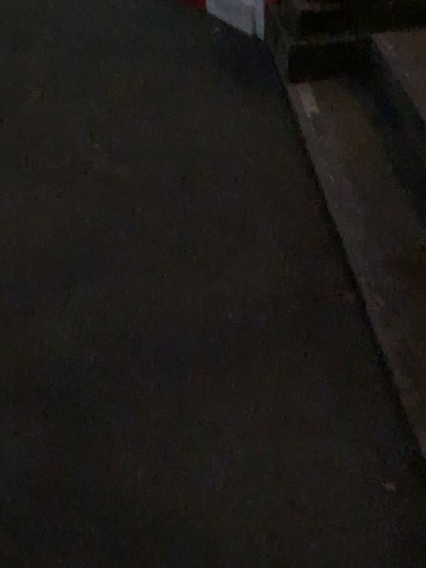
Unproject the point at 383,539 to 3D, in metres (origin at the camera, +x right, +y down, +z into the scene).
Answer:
(0.34, 0.50, 1.67)

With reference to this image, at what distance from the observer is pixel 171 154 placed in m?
3.13

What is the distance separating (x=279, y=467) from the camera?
1853 mm

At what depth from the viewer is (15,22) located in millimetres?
4573

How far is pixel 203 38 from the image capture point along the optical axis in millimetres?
4153

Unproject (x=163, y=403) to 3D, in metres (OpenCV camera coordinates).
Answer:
(-0.12, 0.29, 2.05)

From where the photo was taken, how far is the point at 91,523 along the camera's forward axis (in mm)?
1757

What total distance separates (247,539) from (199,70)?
8.41 ft

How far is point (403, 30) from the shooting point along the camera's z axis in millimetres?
3396

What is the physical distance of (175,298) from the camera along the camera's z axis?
7.85ft

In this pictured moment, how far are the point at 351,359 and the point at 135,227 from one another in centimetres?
93

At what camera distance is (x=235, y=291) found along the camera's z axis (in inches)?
94.5

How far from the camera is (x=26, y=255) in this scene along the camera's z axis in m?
2.63

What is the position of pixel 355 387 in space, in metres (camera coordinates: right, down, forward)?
(0.34, 0.25, 2.04)

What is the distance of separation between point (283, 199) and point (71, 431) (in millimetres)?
1177

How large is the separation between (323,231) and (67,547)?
131cm
